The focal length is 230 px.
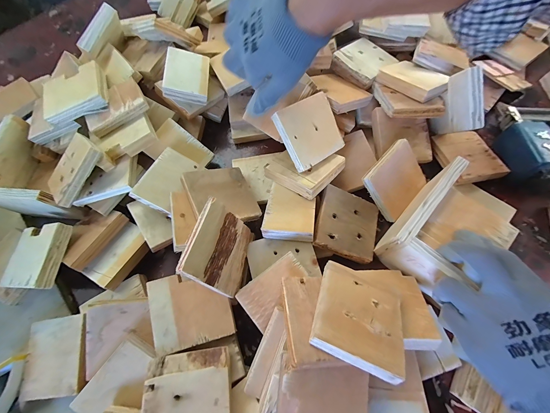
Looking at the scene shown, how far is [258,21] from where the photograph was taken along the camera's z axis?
9.86 inches

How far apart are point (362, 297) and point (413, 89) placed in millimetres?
310

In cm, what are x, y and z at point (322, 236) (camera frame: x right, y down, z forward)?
(6.3, 4.0, 30.9)

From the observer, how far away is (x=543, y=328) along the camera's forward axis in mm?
178

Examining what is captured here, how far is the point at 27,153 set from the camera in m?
0.380

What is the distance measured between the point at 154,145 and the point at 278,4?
0.254 meters

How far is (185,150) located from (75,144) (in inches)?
5.94

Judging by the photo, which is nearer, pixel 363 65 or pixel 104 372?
pixel 104 372

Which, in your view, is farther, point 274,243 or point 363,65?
point 363,65

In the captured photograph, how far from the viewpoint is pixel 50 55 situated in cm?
55.3

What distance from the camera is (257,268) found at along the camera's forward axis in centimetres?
31.2

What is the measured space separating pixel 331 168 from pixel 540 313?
9.41 inches

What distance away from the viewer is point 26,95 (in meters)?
0.475

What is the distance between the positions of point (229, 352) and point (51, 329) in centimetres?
23.7

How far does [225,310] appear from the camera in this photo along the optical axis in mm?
284

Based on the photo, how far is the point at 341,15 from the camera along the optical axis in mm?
213

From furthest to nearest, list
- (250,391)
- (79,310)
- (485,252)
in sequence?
(79,310)
(250,391)
(485,252)

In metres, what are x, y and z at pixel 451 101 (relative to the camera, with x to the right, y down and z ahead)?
(0.267, -0.158, 0.354)

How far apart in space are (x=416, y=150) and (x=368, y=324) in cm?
27.8

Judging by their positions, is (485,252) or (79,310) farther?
(79,310)

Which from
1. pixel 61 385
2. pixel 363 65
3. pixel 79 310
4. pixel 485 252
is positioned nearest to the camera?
pixel 485 252

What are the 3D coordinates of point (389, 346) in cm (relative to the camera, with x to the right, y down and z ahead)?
(10.4, 12.6, 21.2)

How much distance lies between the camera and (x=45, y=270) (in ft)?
0.997
